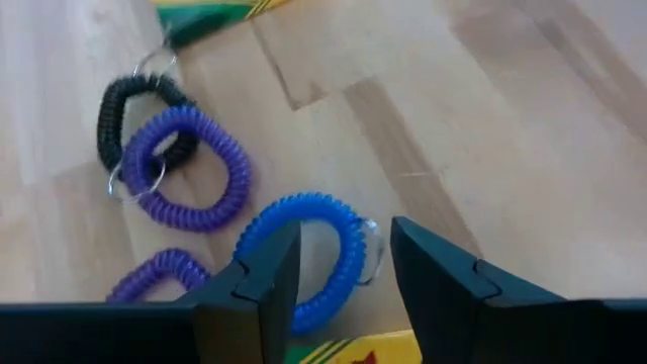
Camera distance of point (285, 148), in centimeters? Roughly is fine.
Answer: Close to 15 centimeters.
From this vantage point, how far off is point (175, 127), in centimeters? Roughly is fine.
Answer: 14 centimeters.
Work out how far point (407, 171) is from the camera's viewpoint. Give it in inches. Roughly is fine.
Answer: I'd estimate 5 inches.
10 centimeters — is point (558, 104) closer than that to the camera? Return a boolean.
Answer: false
